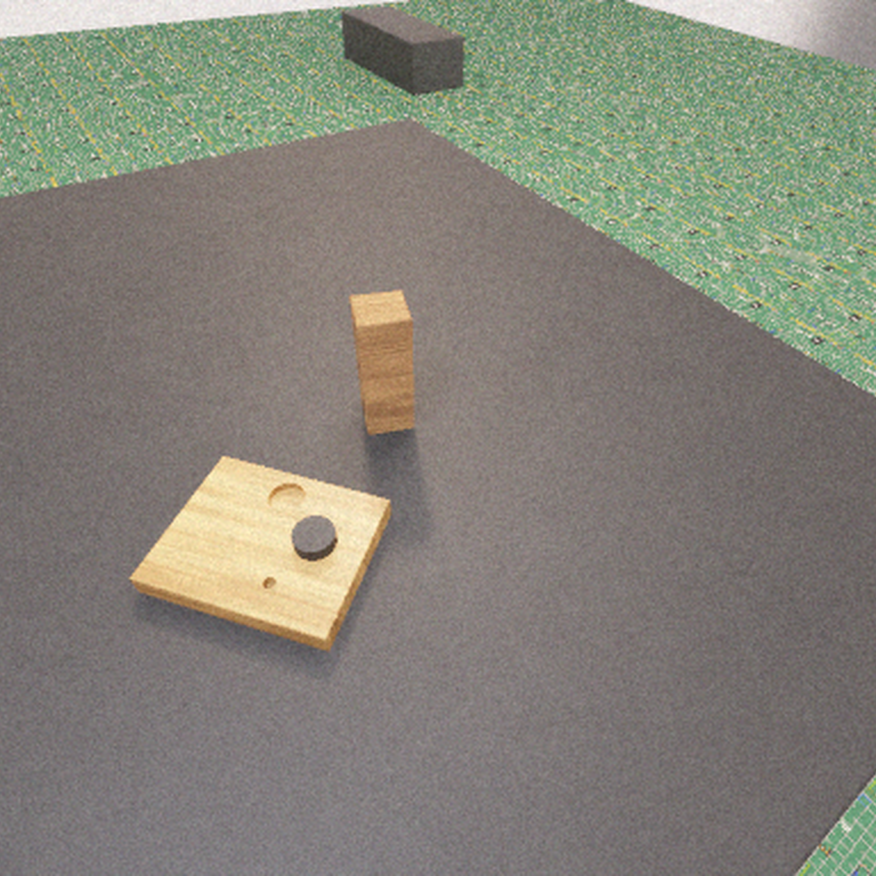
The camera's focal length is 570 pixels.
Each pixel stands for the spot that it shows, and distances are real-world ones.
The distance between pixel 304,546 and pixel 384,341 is 112 millimeters.
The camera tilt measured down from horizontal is 47 deg.
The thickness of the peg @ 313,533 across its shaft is 21 millimeters.
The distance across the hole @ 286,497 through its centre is 19 millimeters.
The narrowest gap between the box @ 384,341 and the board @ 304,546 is 50 millimeters.
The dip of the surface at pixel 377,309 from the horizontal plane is 0 deg.
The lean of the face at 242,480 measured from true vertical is 90 deg.
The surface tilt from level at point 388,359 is 90 deg.
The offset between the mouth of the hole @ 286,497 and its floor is 5 millimeters.
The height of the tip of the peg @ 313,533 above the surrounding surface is 8 millimeters.
